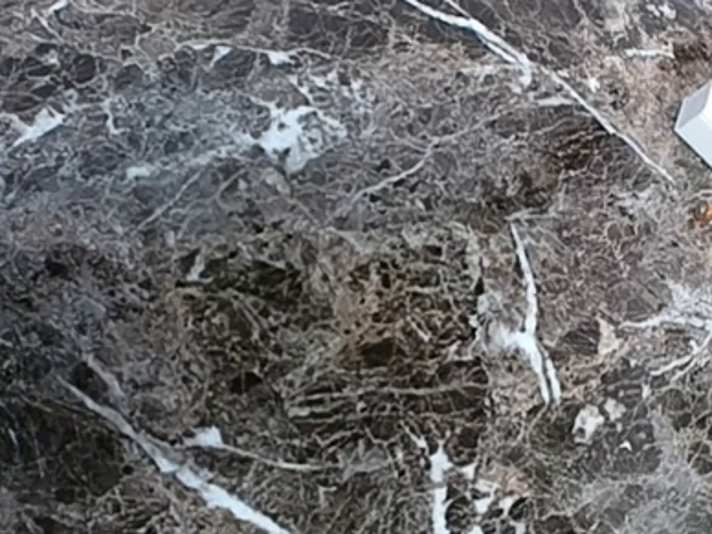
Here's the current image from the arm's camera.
The picture puts the spot at (219, 257) at a depth of 208 mm.
The picture puts the spot at (263, 167) at a depth of 222 mm.
The picture puts the spot at (457, 235) at a depth of 238 mm.
The picture puts the spot at (358, 399) at a depth of 209 mm.
